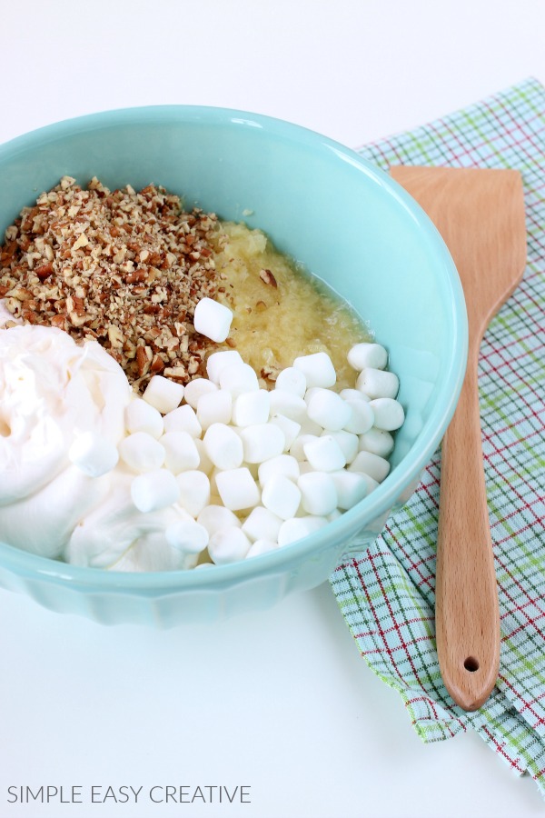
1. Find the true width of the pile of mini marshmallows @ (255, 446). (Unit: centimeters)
13.4 centimeters
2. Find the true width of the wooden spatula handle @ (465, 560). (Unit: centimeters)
2.3 centimeters
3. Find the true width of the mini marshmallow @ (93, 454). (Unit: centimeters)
1.6 centimeters
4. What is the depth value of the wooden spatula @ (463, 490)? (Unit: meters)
0.617 meters
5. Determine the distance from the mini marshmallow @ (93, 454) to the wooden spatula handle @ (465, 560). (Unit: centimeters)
17.4 centimeters
